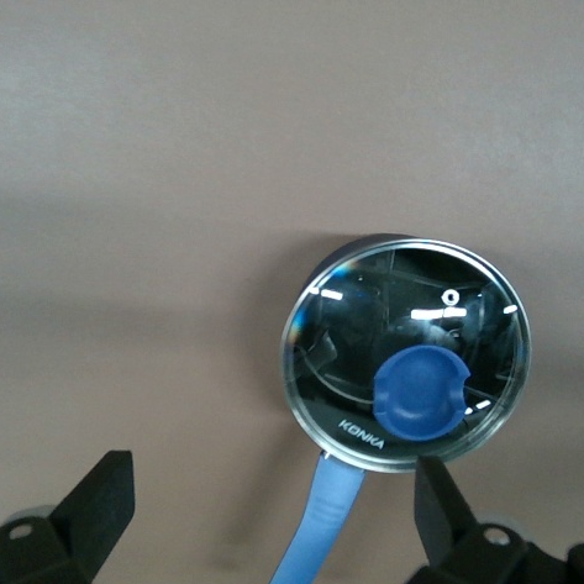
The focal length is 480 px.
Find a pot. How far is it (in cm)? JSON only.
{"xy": [406, 352], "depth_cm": 27.8}
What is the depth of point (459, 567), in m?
0.092
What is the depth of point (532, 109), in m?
0.371
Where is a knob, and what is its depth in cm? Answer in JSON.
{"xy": [419, 393], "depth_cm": 28.6}
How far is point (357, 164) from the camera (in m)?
0.379
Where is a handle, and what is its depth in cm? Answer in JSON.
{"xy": [320, 525], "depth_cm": 35.6}
